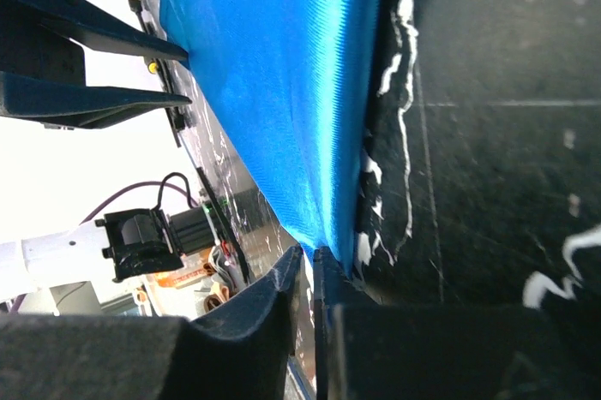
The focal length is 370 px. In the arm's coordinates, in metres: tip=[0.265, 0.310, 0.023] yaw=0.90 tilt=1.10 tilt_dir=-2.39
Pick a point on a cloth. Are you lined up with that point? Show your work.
Cloth: pixel (308, 72)
Where the gripper would land if lowered vertically: (317, 248)
Gap right in the picture ≈ 0.003 m
Gap up in the picture ≈ 0.074 m
Picture right, in the arm's axes = (cos(yaw), sin(yaw)) = (cos(0.90), sin(0.90)) = (0.622, 0.783)
Picture up, in the arm's axes = (-sin(yaw), cos(yaw)) = (-0.783, 0.622)
Move = gap right × picture right + gap up × picture up = 0.003 × (0.622, 0.783) + 0.074 × (-0.783, 0.622) = (-0.056, 0.048) m
Goal = tip + move = (0.265, 0.310) + (-0.056, 0.048) = (0.209, 0.358) m
Length of the move = √((-0.056)² + 0.048²) = 0.074 m
Lined up (within 0.02 m)? 0.074 ≥ 0.02, so no
